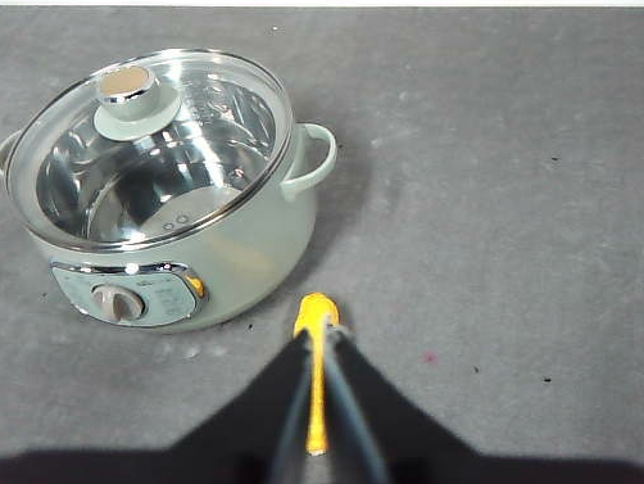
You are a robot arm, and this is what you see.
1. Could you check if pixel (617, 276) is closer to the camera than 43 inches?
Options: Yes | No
Yes
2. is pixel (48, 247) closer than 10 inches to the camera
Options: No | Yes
No
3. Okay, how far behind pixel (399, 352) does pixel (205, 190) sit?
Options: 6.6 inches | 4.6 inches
4.6 inches
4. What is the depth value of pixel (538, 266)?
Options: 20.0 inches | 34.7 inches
20.0 inches
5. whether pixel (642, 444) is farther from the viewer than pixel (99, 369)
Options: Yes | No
No
